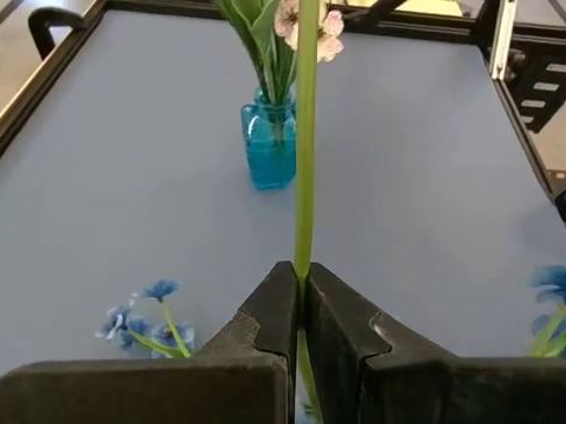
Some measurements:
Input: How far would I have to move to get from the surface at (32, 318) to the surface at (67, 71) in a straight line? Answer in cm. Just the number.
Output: 42.4
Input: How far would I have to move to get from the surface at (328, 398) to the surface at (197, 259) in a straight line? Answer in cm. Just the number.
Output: 35.2
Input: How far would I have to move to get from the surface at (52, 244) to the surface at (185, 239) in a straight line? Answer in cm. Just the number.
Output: 14.6
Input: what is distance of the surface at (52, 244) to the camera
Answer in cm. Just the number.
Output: 40.8
